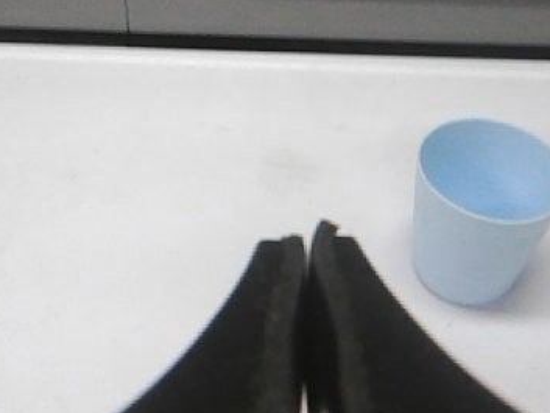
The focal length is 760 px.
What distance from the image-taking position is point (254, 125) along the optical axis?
521 millimetres

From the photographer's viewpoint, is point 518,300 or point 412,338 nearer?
point 412,338

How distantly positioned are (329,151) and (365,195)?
4.4cm

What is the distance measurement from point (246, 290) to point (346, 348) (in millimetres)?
23

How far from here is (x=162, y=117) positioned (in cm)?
52.2

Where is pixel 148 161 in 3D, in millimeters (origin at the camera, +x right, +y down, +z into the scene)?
(-81, -29, 494)

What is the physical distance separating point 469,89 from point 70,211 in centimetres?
29.4

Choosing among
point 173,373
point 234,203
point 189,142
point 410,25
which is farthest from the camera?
point 410,25

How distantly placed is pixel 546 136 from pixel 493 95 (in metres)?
0.052

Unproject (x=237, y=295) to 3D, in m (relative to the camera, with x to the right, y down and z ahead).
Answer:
(-0.005, 0.012, 0.104)

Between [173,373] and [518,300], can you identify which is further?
[518,300]

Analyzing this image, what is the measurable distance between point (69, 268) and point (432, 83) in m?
0.290

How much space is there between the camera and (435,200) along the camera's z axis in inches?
14.72

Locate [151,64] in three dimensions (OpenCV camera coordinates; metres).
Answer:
(-0.092, -0.105, 0.563)

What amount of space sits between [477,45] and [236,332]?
535 mm

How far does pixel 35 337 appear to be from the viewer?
0.405m

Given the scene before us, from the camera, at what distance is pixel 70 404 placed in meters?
0.381

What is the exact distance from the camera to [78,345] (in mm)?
402

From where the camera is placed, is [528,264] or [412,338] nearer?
[412,338]

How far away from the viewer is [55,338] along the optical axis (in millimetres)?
405

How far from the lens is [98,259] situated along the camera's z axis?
43.9 centimetres

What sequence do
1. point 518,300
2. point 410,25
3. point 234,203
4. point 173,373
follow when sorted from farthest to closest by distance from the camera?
point 410,25 → point 234,203 → point 518,300 → point 173,373

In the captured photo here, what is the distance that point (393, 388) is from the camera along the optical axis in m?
0.078
